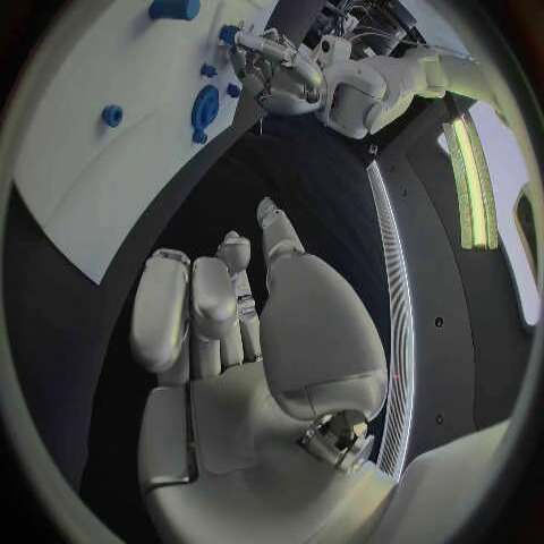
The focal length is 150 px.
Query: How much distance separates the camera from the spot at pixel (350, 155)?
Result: Depth: 2130 millimeters.
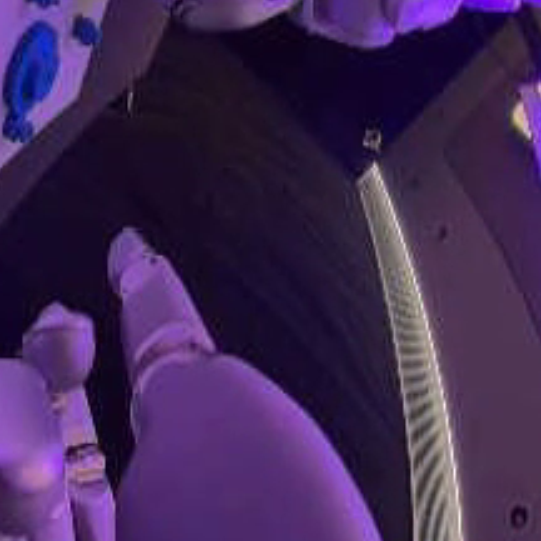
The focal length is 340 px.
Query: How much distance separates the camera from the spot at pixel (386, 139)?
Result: Depth: 3181 millimeters.
